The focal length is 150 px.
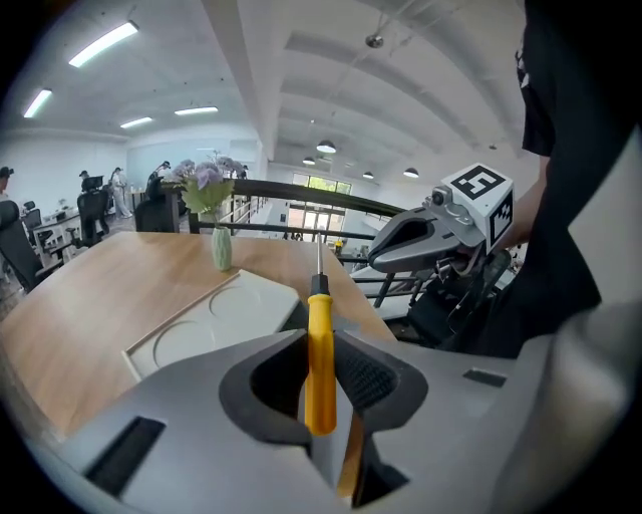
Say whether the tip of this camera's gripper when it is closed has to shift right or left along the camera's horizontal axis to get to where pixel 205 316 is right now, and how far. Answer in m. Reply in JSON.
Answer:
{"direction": "left", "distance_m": 0.178}

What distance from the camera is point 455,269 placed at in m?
0.161

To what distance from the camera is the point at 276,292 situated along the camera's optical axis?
266 millimetres

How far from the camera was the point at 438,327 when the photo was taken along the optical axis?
751mm

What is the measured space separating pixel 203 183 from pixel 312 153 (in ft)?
20.443

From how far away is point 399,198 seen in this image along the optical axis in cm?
548.2

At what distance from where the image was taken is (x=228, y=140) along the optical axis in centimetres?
340.1

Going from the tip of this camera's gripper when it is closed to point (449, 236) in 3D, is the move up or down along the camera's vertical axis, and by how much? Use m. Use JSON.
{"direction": "up", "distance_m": 0.078}

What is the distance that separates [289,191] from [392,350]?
2.563 ft

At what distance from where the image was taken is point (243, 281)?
0.276 m

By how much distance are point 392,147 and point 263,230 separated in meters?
5.833

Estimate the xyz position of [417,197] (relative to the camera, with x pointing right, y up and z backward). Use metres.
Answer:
(3.726, 2.293, -4.973)

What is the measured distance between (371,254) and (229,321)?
0.715 feet

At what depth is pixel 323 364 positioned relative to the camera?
0.331ft

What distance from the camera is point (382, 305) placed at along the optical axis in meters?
1.391

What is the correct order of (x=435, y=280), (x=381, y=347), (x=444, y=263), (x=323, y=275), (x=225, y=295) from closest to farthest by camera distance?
1. (x=381, y=347)
2. (x=323, y=275)
3. (x=444, y=263)
4. (x=225, y=295)
5. (x=435, y=280)

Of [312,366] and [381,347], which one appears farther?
[312,366]

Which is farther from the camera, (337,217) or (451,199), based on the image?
(337,217)

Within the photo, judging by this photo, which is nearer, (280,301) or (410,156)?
(280,301)

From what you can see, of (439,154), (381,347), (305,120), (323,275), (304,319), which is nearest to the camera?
(381,347)

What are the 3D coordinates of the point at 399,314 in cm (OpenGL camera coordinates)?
(76.7, -55.2, -131.0)

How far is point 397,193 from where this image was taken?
5.579 meters

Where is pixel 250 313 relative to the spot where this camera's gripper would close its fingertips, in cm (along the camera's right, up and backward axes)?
(-11.5, -3.3, -10.4)

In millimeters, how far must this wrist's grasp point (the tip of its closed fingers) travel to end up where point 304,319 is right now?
193

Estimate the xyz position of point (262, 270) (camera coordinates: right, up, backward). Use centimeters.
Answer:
(-18.0, -4.1, -45.8)

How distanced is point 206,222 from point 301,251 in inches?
23.37

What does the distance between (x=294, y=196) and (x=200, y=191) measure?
1.706ft
